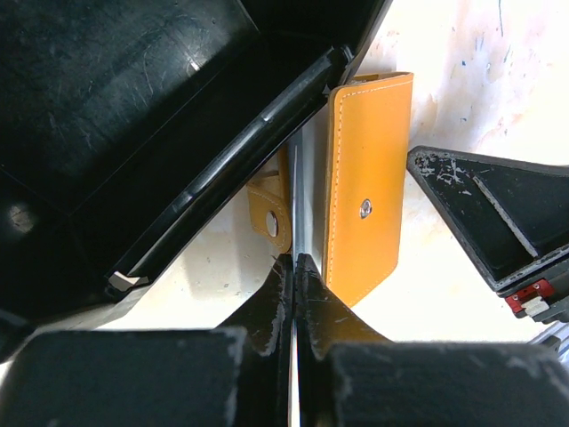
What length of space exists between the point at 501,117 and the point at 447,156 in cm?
10.2

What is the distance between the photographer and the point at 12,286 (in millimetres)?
75

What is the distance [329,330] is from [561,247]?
138mm

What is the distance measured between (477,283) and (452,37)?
7.98 inches

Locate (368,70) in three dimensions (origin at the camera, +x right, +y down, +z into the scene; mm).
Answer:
(41, -70, 185)

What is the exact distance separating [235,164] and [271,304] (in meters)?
0.044

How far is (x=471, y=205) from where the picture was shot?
188mm

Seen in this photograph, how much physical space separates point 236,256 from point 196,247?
0.069 feet

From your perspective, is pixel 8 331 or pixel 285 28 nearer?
pixel 8 331

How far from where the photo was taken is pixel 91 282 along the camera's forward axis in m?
0.103

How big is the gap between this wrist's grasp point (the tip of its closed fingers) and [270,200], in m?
0.029

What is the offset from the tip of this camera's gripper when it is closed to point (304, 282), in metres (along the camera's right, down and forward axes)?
(0.002, 0.001, -0.035)

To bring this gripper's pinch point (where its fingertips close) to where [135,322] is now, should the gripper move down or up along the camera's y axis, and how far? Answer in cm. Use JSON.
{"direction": "down", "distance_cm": 2.7}

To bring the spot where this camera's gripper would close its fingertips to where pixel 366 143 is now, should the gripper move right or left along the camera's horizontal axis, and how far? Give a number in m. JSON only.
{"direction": "right", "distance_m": 0.028}

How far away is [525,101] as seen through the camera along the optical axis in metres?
0.268

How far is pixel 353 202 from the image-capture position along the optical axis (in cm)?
15.6

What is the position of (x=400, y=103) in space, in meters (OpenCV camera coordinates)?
(0.050, -0.048, 0.164)

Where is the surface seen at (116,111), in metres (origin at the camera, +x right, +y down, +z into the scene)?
(-0.057, -0.034, 0.131)

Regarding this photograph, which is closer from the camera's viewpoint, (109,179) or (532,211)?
(109,179)

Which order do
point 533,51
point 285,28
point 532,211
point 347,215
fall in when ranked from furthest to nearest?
point 533,51, point 532,211, point 347,215, point 285,28

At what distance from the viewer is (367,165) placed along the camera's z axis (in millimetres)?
157

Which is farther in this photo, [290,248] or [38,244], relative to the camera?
[290,248]

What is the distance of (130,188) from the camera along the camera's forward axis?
128 mm

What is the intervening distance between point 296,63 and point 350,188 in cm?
5.3

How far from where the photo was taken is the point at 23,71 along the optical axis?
4.51 inches

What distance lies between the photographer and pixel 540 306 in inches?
6.40

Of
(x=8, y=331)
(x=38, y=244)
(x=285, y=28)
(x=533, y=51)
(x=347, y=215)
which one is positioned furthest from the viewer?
(x=533, y=51)
